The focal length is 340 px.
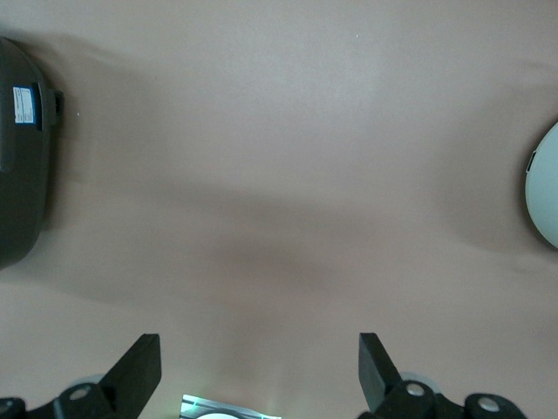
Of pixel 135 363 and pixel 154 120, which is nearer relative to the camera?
pixel 135 363

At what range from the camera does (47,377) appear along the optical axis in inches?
25.41

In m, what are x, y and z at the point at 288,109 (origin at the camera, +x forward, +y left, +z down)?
(0.509, -0.010, -0.156)

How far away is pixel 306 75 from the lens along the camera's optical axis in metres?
0.497

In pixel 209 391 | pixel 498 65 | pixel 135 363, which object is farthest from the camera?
pixel 209 391

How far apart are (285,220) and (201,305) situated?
0.702 ft

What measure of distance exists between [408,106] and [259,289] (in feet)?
1.237

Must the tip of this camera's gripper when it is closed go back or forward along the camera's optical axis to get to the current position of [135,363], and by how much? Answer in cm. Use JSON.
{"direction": "back", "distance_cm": 4.0}

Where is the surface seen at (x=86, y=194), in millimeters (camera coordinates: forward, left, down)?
(554, 322, -31)

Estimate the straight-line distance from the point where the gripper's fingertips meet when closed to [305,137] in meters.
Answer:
0.399

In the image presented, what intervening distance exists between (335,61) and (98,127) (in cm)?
37.7

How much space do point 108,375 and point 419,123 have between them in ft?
1.675

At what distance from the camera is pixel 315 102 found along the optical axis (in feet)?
1.657

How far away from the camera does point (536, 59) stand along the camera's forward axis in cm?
47.9

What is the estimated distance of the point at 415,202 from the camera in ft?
1.754

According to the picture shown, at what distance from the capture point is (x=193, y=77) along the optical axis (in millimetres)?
504

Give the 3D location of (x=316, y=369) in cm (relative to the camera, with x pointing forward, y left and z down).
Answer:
(61.5, -6.3, 28.5)

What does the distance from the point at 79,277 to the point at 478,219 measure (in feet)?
2.232

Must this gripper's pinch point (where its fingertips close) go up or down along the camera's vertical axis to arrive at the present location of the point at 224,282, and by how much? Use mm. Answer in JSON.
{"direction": "down", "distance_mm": 56}

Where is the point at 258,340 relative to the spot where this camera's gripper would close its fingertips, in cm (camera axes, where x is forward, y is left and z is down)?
(44.2, 3.1, 16.7)

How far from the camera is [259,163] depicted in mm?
530

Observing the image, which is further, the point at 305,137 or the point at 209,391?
the point at 209,391

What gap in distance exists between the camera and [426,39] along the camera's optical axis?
0.479m

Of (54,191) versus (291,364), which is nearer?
(54,191)

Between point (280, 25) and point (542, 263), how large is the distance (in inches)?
22.02

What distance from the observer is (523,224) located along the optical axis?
1.758ft

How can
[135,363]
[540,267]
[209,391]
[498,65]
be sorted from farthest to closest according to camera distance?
[209,391], [540,267], [498,65], [135,363]
